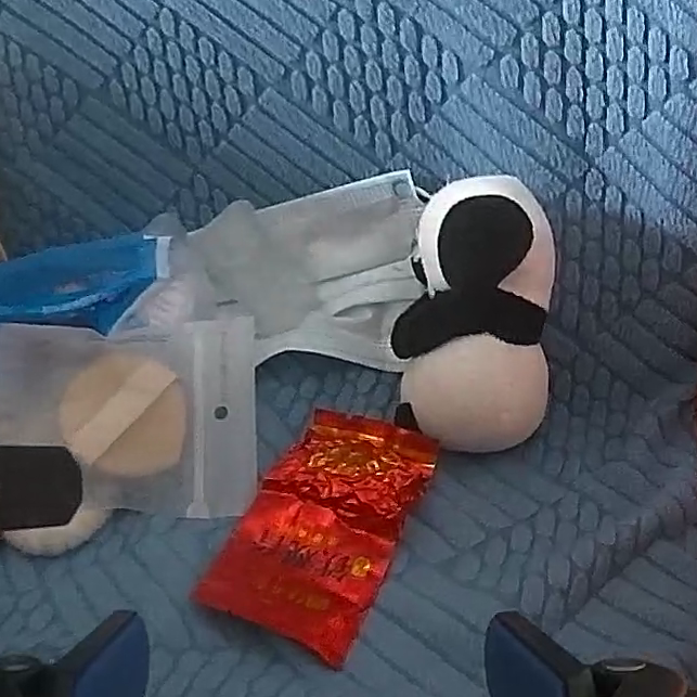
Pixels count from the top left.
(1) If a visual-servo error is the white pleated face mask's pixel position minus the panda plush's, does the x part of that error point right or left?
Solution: left
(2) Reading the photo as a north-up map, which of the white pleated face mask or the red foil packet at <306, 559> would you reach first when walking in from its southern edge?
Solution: the red foil packet
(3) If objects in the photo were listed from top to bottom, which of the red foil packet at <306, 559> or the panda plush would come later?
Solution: the red foil packet
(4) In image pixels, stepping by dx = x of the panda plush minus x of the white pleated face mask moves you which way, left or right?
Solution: right
